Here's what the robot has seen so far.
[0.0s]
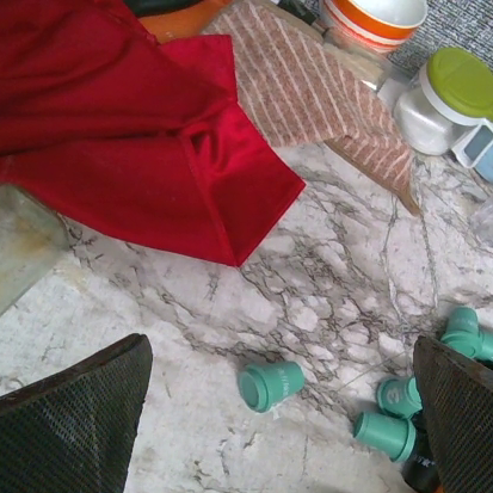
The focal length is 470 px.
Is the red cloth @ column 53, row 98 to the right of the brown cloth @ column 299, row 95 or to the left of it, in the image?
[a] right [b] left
[b] left
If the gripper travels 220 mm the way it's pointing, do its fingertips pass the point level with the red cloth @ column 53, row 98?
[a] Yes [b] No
[b] No
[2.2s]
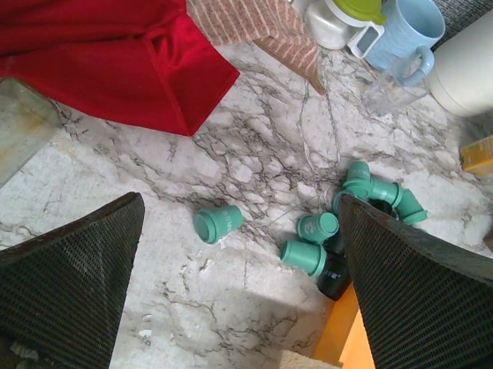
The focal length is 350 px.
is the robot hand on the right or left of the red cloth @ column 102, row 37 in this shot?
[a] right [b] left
[a] right
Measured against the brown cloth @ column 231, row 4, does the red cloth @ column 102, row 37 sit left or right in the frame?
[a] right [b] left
[b] left
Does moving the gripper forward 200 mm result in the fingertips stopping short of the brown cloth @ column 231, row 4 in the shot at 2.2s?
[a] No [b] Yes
[b] Yes
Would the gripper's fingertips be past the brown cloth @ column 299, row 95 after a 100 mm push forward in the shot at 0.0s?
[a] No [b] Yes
[a] No
